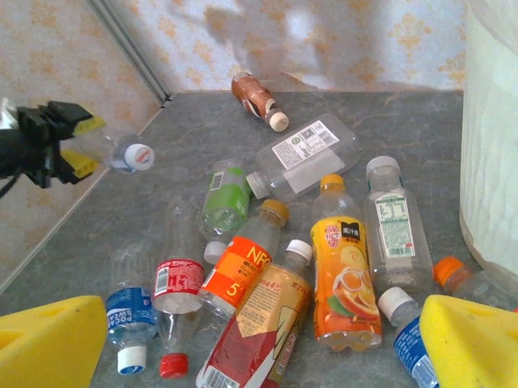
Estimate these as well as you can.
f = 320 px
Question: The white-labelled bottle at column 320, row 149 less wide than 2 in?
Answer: nope

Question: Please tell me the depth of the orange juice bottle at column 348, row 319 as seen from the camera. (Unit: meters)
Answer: Approximately 0.284 m.

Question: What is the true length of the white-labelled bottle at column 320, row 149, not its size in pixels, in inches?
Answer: 6.4 in end to end.

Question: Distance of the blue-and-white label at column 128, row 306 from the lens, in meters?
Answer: About 0.385 m.

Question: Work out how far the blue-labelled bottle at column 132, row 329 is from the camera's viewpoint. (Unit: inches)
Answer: Maybe 14.8 in.

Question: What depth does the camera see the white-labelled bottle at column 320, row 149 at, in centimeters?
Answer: Close to 44.1 cm.

